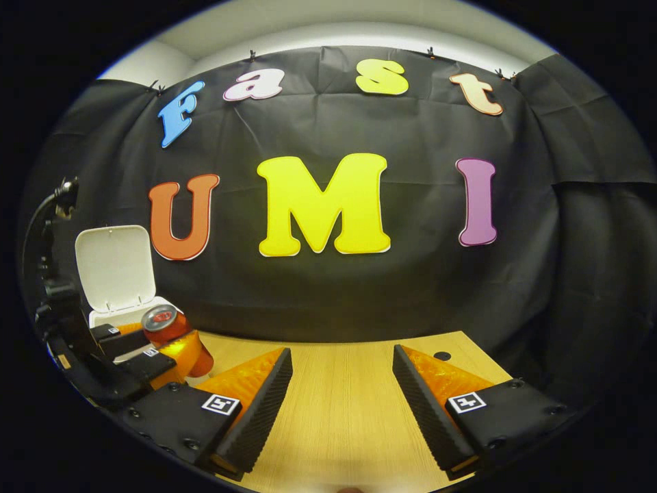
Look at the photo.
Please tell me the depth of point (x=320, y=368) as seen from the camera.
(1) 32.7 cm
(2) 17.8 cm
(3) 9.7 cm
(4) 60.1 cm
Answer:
4
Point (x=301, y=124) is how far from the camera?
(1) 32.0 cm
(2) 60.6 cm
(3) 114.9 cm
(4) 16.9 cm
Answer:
2
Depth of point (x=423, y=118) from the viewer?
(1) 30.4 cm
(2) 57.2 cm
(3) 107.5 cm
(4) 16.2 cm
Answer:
2
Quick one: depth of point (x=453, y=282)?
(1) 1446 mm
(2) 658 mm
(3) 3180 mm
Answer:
2
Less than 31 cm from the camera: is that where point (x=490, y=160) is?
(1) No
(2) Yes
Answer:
1
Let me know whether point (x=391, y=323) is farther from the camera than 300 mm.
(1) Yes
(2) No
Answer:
1
